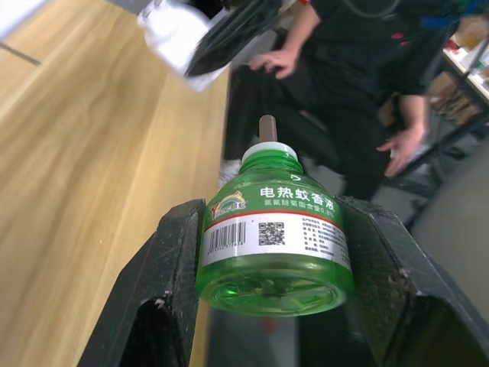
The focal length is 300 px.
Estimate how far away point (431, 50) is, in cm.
89.3
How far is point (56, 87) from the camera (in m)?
0.36
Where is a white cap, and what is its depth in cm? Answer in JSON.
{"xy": [270, 145], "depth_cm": 10.6}
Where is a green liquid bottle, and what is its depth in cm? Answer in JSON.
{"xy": [273, 259], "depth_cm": 6.7}
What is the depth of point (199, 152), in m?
0.41
